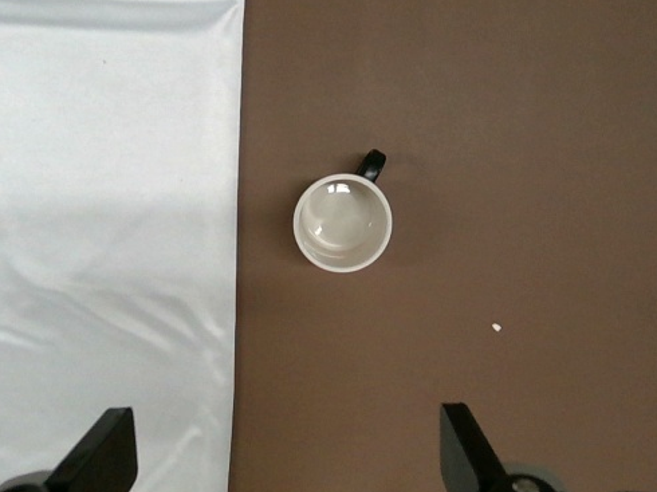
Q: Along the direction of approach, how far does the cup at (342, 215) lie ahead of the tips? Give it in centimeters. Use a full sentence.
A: The cup at (342, 215) lies ahead of the gripper tips, along the gripper axis, by 42.4 centimeters.
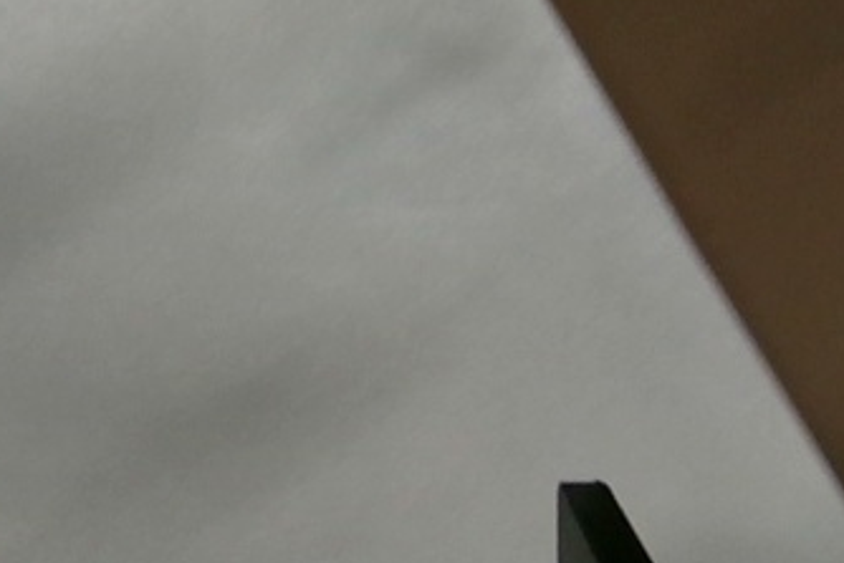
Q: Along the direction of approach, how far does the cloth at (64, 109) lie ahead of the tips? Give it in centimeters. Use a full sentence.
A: The cloth at (64, 109) lies ahead of the gripper tips, along the gripper axis, by 7.6 centimeters.
